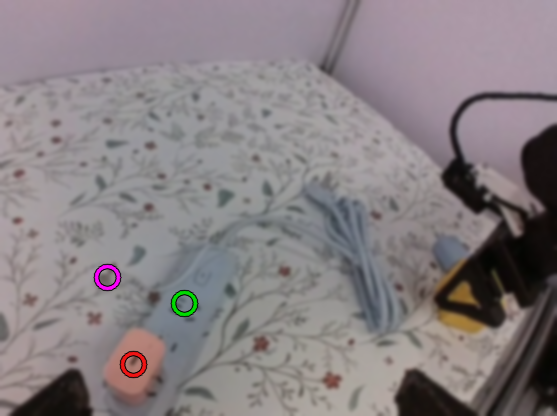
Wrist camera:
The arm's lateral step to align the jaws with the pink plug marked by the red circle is 6.7 cm left.
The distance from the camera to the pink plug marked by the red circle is 20.3 cm.
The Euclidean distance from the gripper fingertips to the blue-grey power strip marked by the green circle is 20.2 cm.
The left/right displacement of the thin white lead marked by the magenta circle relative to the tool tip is 12.3 cm left.
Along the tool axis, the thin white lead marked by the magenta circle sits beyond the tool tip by 19.4 cm.
